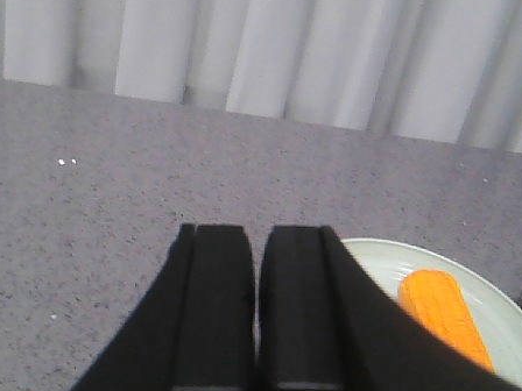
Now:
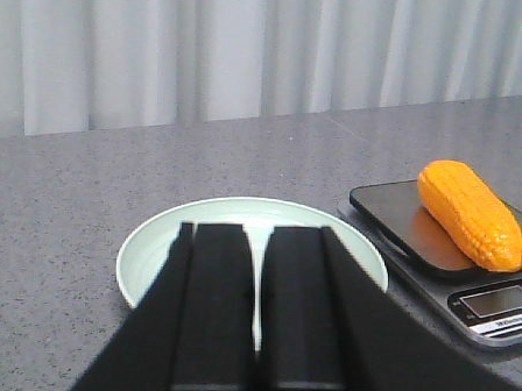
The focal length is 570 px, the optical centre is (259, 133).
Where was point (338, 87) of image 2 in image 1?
out of view
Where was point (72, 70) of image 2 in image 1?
[280, 58]
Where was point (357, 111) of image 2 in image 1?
out of view
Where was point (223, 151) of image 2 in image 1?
[406, 176]
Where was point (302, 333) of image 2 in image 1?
on the gripper
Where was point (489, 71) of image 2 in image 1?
out of view
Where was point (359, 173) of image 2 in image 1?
out of view
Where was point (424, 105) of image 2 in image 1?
out of view
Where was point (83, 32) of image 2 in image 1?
[299, 23]
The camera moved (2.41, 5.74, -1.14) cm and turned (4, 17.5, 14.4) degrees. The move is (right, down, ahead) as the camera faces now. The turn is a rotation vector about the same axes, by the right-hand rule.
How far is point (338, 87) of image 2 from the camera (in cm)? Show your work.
In image 1: out of view, so can't triangulate
Depth ≈ 87.8 cm
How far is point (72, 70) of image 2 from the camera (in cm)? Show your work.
In image 1: (280, 58)
Lens distortion: small
Without the rotation = (280, 58) rotated by (-4, -17.5, -14.4) degrees = (89, 115)
Shift in y = 115 - 70 = 45 px
Pixels from centre = 115 - 133 = -18 px
Depth = (focal length * move down - pixels from centre * move ahead) / shift = (570 * 5.74 - (-18) * (-1.14)) / 45 = (3271.8 - 20.52) / 45 = 3251.28 / 45 = 72.3 cm
